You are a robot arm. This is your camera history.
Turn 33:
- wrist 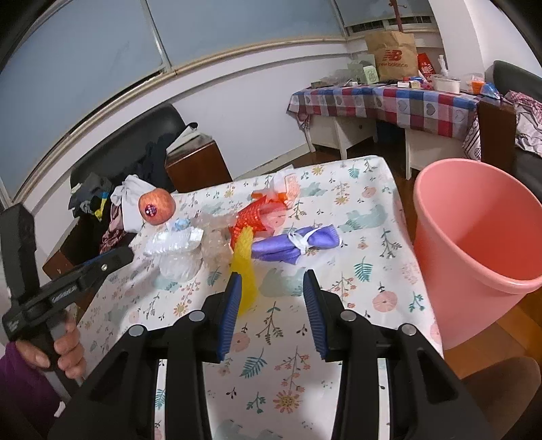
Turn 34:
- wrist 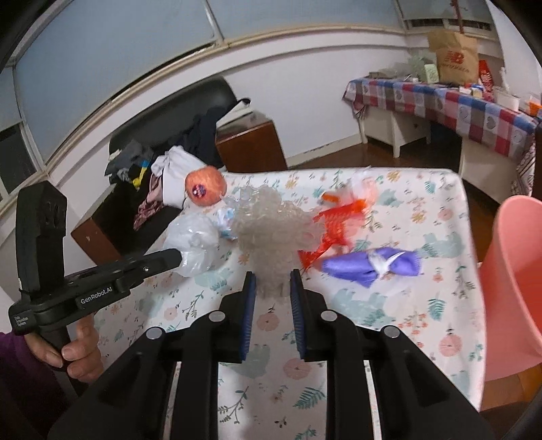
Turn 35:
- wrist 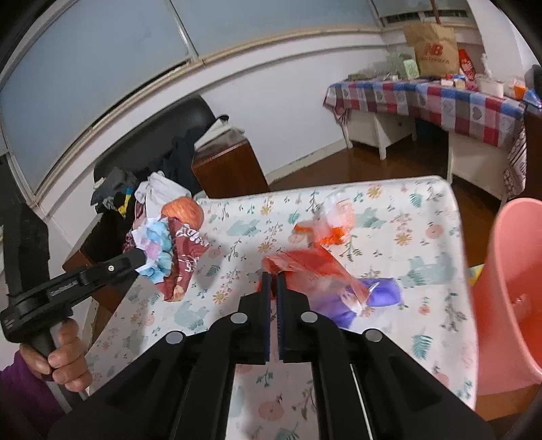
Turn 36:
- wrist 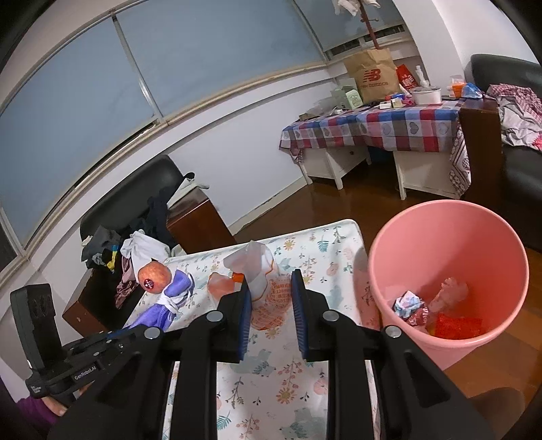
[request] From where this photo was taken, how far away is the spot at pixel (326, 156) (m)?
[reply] 1.385 m
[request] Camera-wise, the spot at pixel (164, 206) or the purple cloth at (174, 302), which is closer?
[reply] the purple cloth at (174, 302)
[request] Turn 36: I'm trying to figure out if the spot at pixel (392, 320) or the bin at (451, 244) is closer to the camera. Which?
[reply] the spot at pixel (392, 320)
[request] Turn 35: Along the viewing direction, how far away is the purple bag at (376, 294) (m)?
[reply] 0.153 m
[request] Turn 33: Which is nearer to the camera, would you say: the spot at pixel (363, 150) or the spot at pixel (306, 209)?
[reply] the spot at pixel (306, 209)
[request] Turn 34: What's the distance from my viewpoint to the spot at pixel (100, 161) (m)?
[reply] 1.002 m
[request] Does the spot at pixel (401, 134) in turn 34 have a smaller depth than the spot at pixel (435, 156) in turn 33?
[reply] no
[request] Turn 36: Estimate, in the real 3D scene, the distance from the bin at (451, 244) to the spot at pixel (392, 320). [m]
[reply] 0.211 m
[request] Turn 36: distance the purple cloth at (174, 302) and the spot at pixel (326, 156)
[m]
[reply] 1.402 m
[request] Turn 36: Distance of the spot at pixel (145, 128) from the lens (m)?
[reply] 1.091 m
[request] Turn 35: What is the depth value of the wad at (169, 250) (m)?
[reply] 0.178 m
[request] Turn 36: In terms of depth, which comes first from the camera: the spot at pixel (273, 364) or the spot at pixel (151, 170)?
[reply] the spot at pixel (273, 364)
